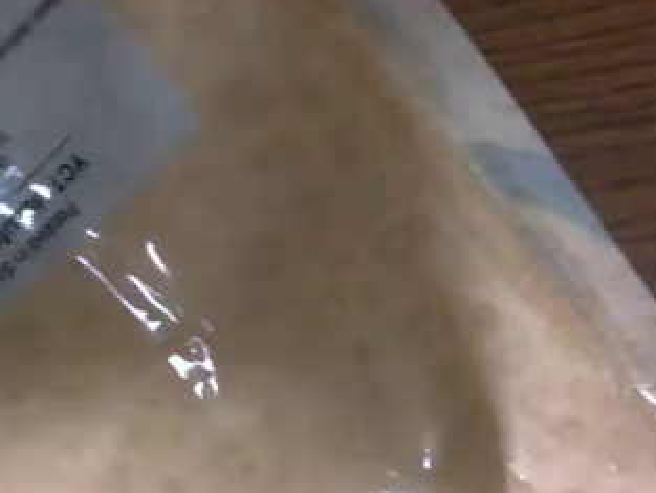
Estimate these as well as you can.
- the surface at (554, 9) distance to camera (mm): 116
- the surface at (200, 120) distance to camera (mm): 107
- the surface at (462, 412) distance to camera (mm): 123
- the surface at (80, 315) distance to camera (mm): 107
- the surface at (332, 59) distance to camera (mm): 110
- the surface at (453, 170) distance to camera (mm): 117
